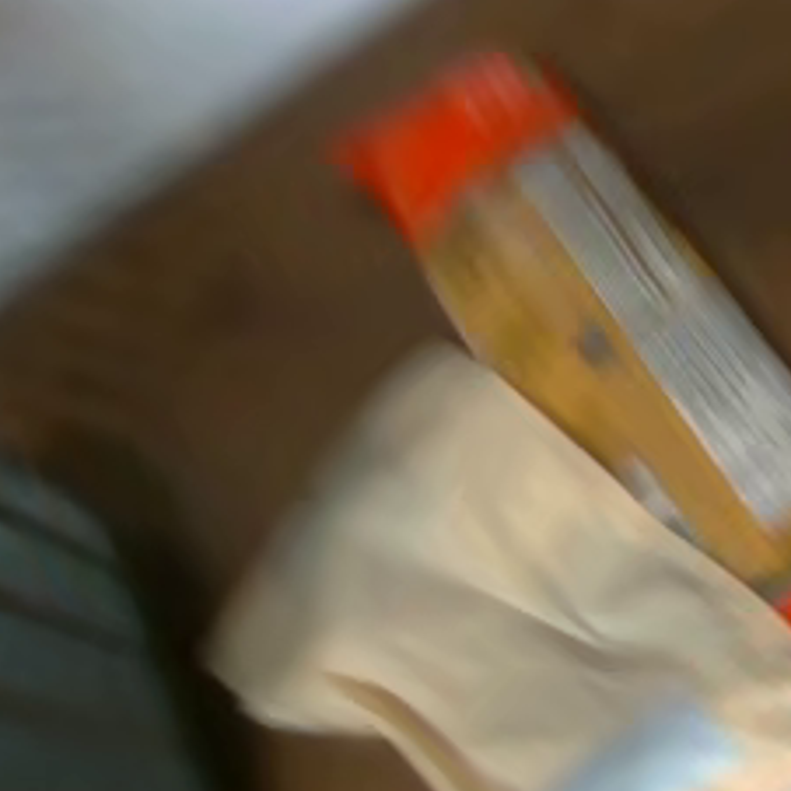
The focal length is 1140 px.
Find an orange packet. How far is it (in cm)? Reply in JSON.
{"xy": [586, 302], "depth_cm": 39.0}
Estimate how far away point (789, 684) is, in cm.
33.9
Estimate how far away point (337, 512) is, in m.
0.41
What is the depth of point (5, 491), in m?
0.37
